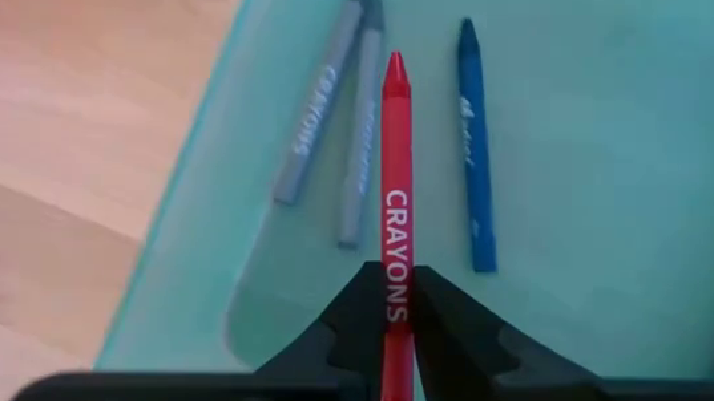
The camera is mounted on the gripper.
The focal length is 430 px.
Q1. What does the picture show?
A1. A black gripper holds a red crayon above a teal bin with a blue crayon and two grayish ones inside, on a light wood surface.

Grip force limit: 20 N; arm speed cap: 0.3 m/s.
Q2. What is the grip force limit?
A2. 20 N

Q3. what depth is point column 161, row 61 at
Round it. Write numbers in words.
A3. Sixteen centimetres

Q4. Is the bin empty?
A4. No, it has crayons inside.

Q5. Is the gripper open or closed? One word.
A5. Closed

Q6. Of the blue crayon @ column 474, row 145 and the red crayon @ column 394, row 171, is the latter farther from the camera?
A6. No

